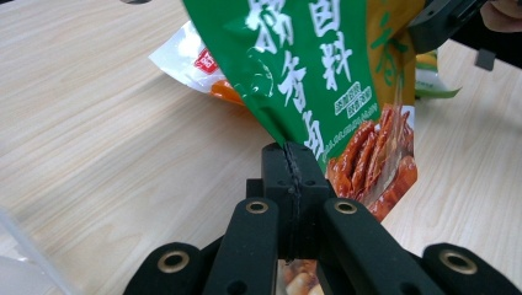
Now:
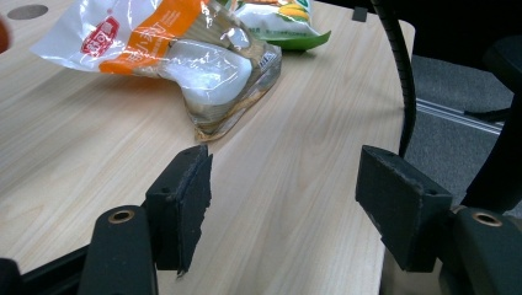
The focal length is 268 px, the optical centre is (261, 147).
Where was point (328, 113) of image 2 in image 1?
[443, 188]
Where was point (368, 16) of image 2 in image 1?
[496, 64]
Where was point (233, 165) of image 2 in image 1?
hidden
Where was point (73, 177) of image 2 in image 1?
[171, 206]
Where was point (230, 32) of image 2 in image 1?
hidden
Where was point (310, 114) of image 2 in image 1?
[423, 185]
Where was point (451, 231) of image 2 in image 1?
on the gripper
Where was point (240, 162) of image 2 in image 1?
hidden
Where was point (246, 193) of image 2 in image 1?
hidden
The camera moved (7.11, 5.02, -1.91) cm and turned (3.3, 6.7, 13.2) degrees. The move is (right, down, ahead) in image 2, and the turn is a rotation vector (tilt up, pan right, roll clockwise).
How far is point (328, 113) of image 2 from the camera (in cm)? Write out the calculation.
Same point in image 1: (443, 188)
Lens distortion: small
Corrected for the turn = (443, 188) rotated by (-3.3, -6.7, -13.2) degrees = (407, 164)
Parallax in x = 407 - 328 = 79 px
Pixels from centre = 407 - 261 = 146 px
Depth = (focal length · move right - pixels from centre · move ahead) / parallax = (268 · 7.11 - 146 · (-1.91)) / 79 = (1905.48 - (-278.86)) / 79 = 2184.34 / 79 = 27.6 cm
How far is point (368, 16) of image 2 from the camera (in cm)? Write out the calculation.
Same point in image 1: (496, 64)
Lens distortion: small
Corrected for the turn = (496, 64) rotated by (-3.3, -6.7, -13.2) degrees = (422, 44)
Parallax in x = 422 - 368 = 54 px
Pixels from centre = 422 - 261 = 161 px
Depth = (focal length · move right - pixels from centre · move ahead) / parallax = (268 · 7.11 - 161 · (-1.91)) / 54 = (1905.48 - (-307.51)) / 54 = 2212.99 / 54 = 41.0 cm
